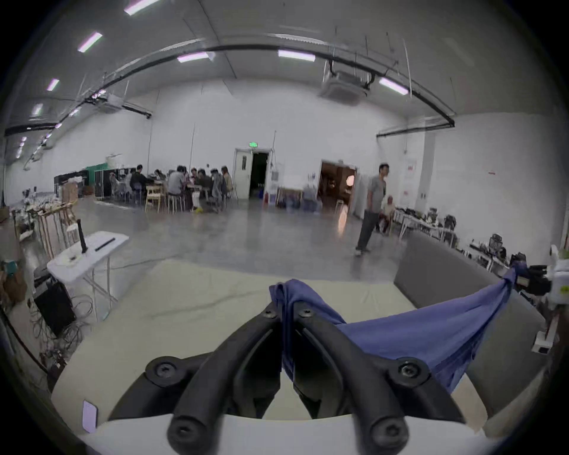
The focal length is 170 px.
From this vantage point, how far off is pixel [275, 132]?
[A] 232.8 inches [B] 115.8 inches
A

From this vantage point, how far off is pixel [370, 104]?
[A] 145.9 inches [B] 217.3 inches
B

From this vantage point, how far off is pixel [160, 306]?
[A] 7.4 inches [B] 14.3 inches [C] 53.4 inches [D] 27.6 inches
D

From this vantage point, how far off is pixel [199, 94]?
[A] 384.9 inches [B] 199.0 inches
B

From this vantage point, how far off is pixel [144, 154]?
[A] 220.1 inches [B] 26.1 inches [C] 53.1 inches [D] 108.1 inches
A

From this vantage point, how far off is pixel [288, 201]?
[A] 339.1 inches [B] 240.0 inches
B

